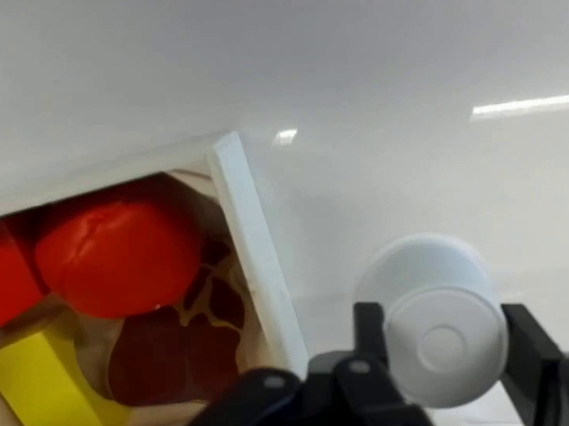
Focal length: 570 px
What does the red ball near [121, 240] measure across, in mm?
59 mm
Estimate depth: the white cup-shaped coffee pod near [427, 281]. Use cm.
15.4 cm
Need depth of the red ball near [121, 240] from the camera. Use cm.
20.7 cm
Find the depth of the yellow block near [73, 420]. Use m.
0.242 m
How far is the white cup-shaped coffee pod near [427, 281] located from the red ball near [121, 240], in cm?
11.5 cm
